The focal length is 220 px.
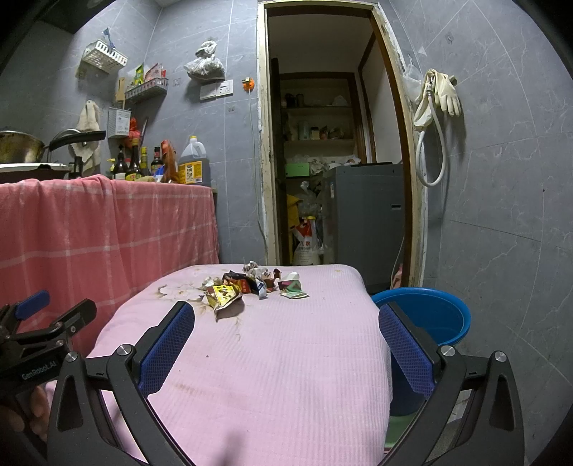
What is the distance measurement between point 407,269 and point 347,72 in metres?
2.154

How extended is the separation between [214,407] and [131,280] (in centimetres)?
38.8

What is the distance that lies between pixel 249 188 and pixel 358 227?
2.343ft

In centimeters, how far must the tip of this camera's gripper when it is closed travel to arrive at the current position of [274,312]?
18.8

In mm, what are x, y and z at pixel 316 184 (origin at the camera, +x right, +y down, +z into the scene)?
(268, -460, 1795)

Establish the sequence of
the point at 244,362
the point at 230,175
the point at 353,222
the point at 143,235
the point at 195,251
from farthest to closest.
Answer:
the point at 353,222
the point at 230,175
the point at 195,251
the point at 143,235
the point at 244,362

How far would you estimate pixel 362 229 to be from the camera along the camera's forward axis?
4.223 feet

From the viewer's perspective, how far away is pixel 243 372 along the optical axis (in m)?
0.188

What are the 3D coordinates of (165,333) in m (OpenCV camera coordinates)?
(-0.050, 0.040, 0.077)

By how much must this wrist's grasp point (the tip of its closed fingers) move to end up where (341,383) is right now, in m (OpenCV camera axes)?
(0.054, 0.103, 0.047)

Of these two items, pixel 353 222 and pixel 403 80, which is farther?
pixel 353 222

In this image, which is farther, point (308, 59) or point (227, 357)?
point (308, 59)

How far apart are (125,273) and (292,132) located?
2094 mm

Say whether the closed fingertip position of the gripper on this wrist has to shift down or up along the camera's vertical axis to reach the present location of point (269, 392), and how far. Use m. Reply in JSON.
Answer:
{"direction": "down", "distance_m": 0.101}

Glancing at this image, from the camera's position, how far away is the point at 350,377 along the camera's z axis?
0.602ft

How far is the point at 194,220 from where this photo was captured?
0.712 m

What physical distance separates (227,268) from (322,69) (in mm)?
2383

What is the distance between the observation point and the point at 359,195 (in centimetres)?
125.3

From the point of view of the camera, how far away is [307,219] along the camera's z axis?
1.909 metres

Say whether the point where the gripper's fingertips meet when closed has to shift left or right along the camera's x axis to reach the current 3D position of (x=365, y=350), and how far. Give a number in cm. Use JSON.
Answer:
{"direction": "right", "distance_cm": 9.3}

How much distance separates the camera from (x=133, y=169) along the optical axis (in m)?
0.746

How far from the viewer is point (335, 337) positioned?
24.4 centimetres

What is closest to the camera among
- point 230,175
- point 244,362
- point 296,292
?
point 244,362

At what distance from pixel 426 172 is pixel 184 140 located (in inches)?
45.50

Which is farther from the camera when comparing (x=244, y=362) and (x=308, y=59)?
(x=308, y=59)

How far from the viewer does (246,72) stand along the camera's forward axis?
830 millimetres

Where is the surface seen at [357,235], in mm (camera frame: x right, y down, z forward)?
(446, -23, 1294)
